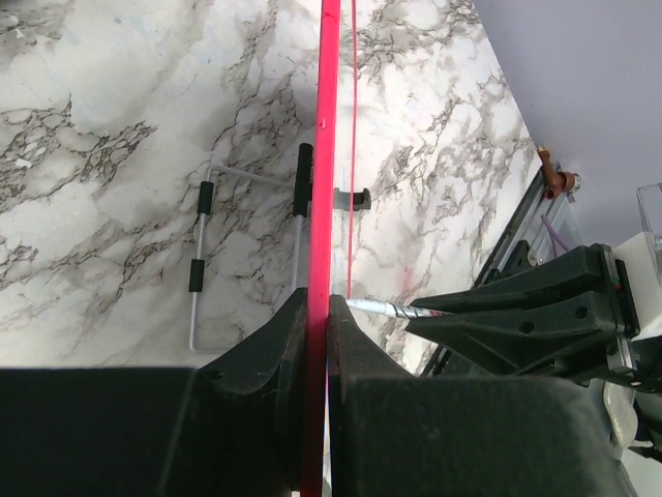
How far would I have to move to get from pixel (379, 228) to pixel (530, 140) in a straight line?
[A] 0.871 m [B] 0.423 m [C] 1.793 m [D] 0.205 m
[B]
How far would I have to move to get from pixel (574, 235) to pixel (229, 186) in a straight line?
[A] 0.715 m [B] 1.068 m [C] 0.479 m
[A]
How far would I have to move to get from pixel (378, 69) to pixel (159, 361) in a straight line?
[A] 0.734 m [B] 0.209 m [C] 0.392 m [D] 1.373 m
[C]
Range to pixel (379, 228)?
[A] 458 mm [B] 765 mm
[A]
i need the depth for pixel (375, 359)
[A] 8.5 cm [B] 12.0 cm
[A]
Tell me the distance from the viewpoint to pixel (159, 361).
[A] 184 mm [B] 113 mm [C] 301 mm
[C]
